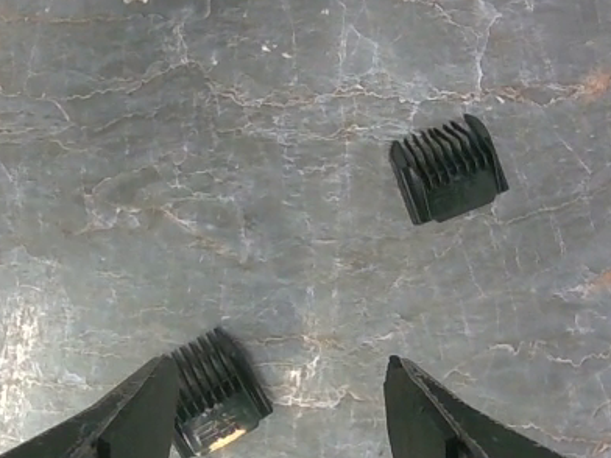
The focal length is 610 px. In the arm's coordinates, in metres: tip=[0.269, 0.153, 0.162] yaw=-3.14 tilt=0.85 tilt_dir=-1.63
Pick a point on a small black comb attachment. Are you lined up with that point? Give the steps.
Small black comb attachment: at (223, 402)
Going straight down, the gripper lands at: (262, 323)
Offset right in the picture ≈ -0.019 m
Offset up in the picture ≈ -0.036 m
Picture right, in the arm's axes = (cos(yaw), sin(yaw)) = (cos(-3.14), sin(-3.14)) = (-1.000, -0.002)
Picture up, in the arm's axes = (-sin(yaw), cos(yaw)) = (0.002, -1.000)
Move = offset right × picture right + offset up × picture up = -0.019 × (-1.000, -0.002) + (-0.036) × (0.002, -1.000) = (0.019, 0.036) m
Target = tip + move = (0.269, 0.153) + (0.019, 0.036) = (0.288, 0.189) m
Distance to move = √(0.019² + 0.036²) = 0.041 m
Lined up (within 0.02 m)? 0.041 ≥ 0.02, so no
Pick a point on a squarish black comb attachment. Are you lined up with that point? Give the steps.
Squarish black comb attachment: at (449, 172)
Going straight down, the gripper lands at: (262, 323)
Offset right in the picture ≈ 0.089 m
Offset up in the picture ≈ 0.073 m
Picture right, in the arm's axes = (cos(yaw), sin(yaw)) = (cos(-3.14), sin(-3.14)) = (-1.000, -0.002)
Picture up, in the arm's axes = (-sin(yaw), cos(yaw)) = (0.002, -1.000)
Move = offset right × picture right + offset up × picture up = 0.089 × (-1.000, -0.002) + 0.073 × (0.002, -1.000) = (-0.089, -0.073) m
Target = tip + move = (0.269, 0.153) + (-0.089, -0.073) = (0.180, 0.080) m
Distance to move = √((-0.089)² + (-0.073)²) = 0.115 m
Lined up (within 0.02 m)? 0.115 ≥ 0.02, so no
